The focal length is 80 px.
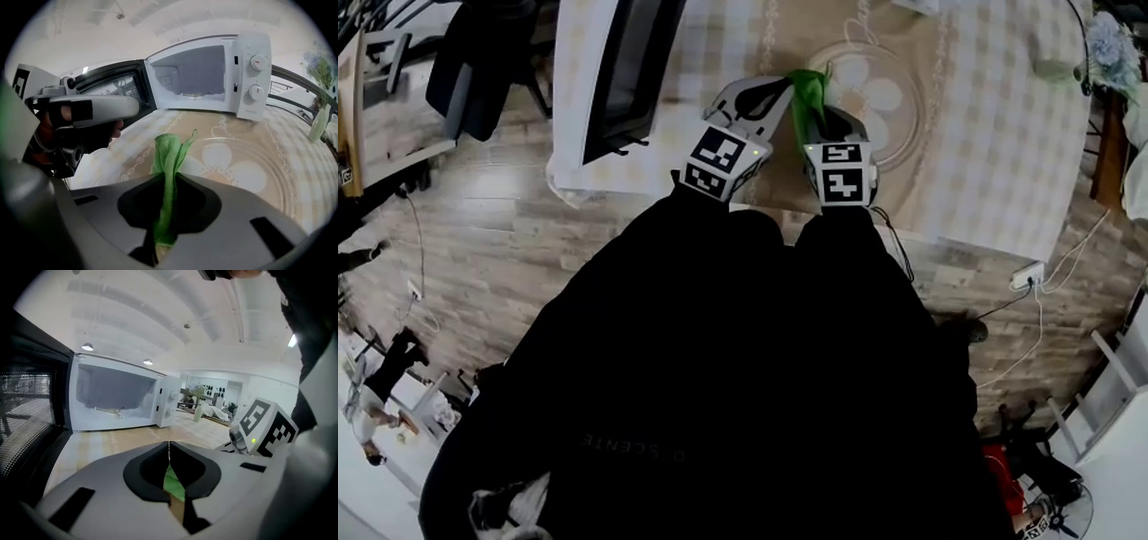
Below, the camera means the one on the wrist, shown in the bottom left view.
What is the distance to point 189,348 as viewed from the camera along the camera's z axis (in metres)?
3.326

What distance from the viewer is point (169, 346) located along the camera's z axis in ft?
12.253

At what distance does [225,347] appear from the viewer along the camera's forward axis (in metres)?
2.312

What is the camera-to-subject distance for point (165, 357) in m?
4.322

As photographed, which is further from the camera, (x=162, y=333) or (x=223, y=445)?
(x=162, y=333)

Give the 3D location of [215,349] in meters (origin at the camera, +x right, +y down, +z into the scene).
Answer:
(1.915, -2.202, 2.567)

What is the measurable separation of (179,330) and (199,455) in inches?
156.48

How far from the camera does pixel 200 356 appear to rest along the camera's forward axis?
3030mm

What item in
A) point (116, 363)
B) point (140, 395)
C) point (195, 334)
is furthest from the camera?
point (195, 334)

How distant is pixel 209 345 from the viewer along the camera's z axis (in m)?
2.708

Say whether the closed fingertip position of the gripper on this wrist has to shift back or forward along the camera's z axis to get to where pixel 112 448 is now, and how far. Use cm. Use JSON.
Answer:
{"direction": "forward", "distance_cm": 7.8}

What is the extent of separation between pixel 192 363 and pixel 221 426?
3.460 metres

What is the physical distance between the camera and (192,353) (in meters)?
3.244

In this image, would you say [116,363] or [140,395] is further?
[140,395]

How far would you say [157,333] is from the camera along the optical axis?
286.4cm

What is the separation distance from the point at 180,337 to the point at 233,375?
10.744 feet

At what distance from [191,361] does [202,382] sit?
1911 millimetres

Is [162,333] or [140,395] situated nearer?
[140,395]

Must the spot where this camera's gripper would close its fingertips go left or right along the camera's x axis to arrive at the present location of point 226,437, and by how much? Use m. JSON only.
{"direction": "right", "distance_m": 0.344}

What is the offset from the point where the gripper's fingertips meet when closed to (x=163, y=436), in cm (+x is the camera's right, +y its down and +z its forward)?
(-2.8, 8.4, 21.4)

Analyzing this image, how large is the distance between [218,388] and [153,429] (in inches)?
194.71

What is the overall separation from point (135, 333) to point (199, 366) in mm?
3266

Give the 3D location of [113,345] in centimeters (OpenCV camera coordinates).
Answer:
(-305.3, -326.2, 334.6)

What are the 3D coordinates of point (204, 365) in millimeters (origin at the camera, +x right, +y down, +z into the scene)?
(1514, -1590, 2964)

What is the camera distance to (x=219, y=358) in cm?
254.2

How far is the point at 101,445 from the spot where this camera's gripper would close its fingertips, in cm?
22.9

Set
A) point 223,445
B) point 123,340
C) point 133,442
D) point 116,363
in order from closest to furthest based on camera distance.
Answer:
point 223,445 → point 116,363 → point 133,442 → point 123,340
